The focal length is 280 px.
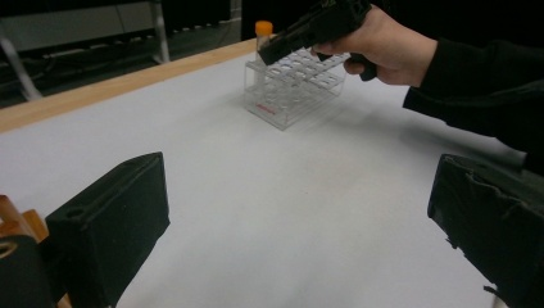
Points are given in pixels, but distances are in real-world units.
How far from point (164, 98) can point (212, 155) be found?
6.06 inches

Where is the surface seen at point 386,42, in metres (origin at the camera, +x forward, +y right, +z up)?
(0.314, 0.130, 0.126)

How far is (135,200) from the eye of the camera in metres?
0.074

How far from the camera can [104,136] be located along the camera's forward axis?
0.346 meters

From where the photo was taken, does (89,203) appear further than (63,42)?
No

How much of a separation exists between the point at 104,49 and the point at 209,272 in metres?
2.239

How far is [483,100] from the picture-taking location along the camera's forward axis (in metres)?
0.312

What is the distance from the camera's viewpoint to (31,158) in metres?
0.306

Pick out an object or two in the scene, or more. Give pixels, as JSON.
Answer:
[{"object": "transparent rack", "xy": [291, 87]}]

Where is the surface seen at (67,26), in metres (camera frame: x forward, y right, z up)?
(1.423, -1.055, 0.660)

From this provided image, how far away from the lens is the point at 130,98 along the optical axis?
0.416 m

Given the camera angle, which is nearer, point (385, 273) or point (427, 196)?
point (385, 273)

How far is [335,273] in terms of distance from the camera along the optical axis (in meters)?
0.239

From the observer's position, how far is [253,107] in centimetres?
41.1

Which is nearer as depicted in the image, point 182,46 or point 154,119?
point 154,119

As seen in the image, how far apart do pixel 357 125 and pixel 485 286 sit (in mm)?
246

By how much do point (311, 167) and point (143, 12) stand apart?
1.751 meters

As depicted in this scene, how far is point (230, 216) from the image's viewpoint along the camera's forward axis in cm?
27.4
